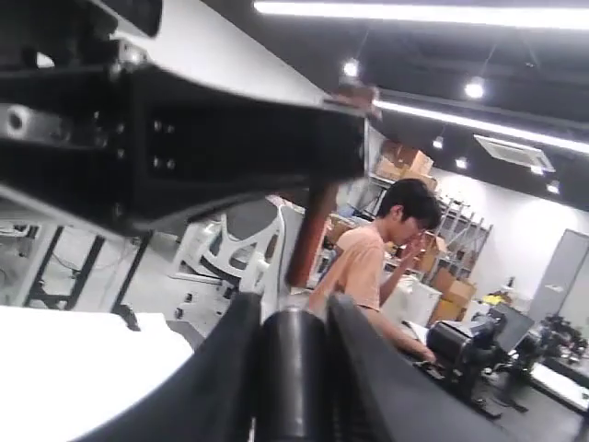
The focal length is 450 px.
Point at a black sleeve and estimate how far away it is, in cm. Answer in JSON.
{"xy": [294, 369], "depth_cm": 9.3}
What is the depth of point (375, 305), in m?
1.619
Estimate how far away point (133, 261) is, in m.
2.363
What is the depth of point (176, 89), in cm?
14.1
